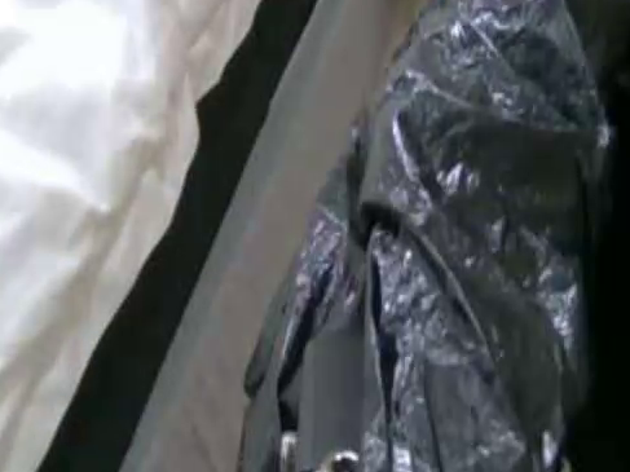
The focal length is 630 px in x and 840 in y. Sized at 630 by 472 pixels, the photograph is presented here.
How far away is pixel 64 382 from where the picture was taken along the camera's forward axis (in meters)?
0.408

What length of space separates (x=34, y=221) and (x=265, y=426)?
0.973 ft

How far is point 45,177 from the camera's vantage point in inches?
15.25

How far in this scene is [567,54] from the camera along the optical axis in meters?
0.122

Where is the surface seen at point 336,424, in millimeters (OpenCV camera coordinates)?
(4, 24, 106)

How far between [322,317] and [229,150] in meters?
0.618

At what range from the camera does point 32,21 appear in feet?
1.302

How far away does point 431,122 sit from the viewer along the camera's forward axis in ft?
0.378

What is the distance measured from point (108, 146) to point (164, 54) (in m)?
0.096

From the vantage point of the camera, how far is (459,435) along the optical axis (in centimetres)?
9.1

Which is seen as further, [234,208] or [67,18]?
[234,208]

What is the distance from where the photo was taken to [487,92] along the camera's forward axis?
0.118 meters

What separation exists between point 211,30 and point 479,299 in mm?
548

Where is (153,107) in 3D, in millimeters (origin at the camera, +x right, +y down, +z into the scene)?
(-119, -70, 486)

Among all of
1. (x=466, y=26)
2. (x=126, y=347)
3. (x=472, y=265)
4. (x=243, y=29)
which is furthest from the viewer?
(x=243, y=29)

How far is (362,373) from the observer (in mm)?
107

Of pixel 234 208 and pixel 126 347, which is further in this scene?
pixel 234 208

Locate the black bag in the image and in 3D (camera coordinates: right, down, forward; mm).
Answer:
(450, 378), at (21, 16, 95)
